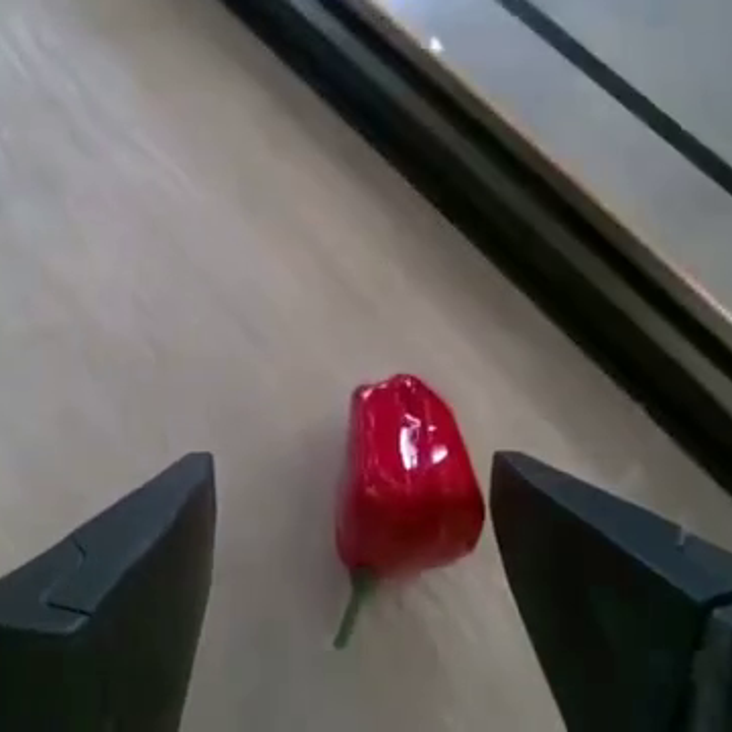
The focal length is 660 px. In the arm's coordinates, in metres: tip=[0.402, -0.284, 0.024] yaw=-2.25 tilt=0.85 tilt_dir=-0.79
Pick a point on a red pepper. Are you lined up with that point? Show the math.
Red pepper: at (409, 519)
Spot straight below the gripper: (360, 488)
Gap right in the image ≈ 0.008 m
Gap up in the image ≈ -0.005 m
Image right, in the arm's axes = (cos(yaw), sin(yaw)) = (cos(-2.25), sin(-2.25)) = (-0.628, -0.778)
Image up, in the arm's axes = (-sin(yaw), cos(yaw)) = (0.778, -0.628)
Move = gap right · image right + gap up · image up = 0.008 · (-0.628, -0.778) + (-0.005) · (0.778, -0.628) = (-0.009, -0.003) m
Target = tip + move = (0.402, -0.284) + (-0.009, -0.003) = (0.393, -0.287) m
Distance to move = √((-0.009)² + (-0.003)²) = 0.009 m
Lined up (within 0.02 m)? 0.009 < 0.02, so yes
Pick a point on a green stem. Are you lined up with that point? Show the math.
Green stem: at (360, 578)
Spot straight below the gripper: (360, 488)
Gap right in the image ≈ 0.004 m
Gap up in the image ≈ -0.011 m
Image right, in the arm's axes = (cos(yaw), sin(yaw)) = (cos(-2.25), sin(-2.25)) = (-0.628, -0.778)
Image up, in the arm's axes = (-sin(yaw), cos(yaw)) = (0.778, -0.628)
Move = gap right · image right + gap up · image up = 0.004 · (-0.628, -0.778) + (-0.011) · (0.778, -0.628) = (-0.011, 0.004) m
Target = tip + move = (0.402, -0.284) + (-0.011, 0.004) = (0.391, -0.280) m
Distance to move = √((-0.011)² + 0.004²) = 0.012 m
Lined up (within 0.02 m)? 0.012 < 0.02, so yes
